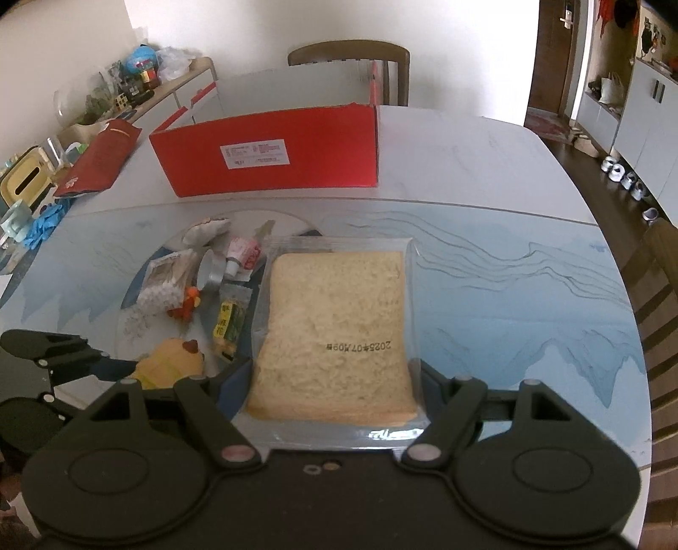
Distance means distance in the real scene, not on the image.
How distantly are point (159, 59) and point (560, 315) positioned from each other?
1.47 meters

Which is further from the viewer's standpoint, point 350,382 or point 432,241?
point 432,241

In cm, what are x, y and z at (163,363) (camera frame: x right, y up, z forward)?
(-12.0, -5.3, 19.7)

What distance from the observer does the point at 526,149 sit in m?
0.39

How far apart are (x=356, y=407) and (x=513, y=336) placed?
0.578ft

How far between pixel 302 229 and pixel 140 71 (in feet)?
3.89

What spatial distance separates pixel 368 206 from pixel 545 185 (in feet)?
0.82

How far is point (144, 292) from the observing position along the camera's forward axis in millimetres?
249

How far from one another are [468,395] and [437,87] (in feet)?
4.14

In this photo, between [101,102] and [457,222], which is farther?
[101,102]

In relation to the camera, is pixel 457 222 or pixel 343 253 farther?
pixel 457 222

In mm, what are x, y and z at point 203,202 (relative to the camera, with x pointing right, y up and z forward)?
(-170, 114, 380)

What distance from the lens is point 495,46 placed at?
0.78m

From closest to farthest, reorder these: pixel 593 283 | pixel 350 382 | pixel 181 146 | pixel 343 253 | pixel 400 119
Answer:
pixel 350 382, pixel 343 253, pixel 593 283, pixel 181 146, pixel 400 119

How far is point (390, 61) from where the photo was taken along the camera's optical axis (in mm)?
887

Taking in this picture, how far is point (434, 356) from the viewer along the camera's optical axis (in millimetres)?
226

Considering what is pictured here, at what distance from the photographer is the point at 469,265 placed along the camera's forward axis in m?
0.27

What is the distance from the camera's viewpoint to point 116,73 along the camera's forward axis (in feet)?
2.58

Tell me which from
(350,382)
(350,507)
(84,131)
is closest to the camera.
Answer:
(350,507)

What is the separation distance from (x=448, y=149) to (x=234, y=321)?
14.19 inches

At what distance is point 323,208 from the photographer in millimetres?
340

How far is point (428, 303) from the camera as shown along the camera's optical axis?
25.5 cm

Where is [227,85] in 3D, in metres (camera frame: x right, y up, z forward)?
(-0.178, 0.345, 0.431)
